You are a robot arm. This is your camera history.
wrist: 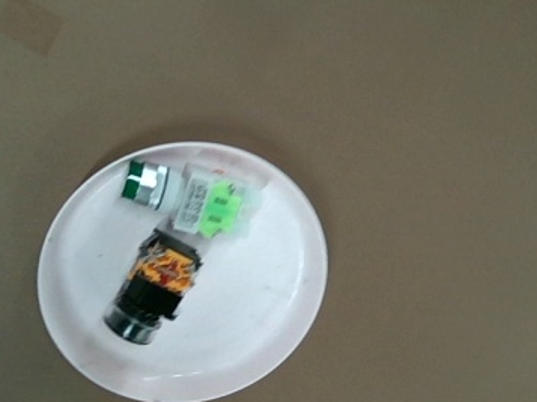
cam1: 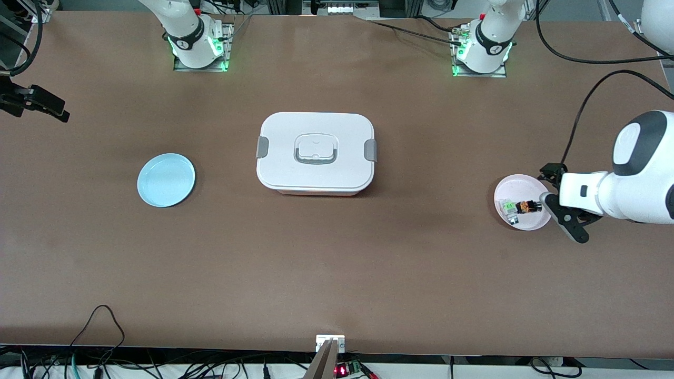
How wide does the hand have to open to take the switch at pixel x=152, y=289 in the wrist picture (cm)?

roughly 3.6cm

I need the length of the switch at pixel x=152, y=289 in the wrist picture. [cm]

7.1cm, roughly.

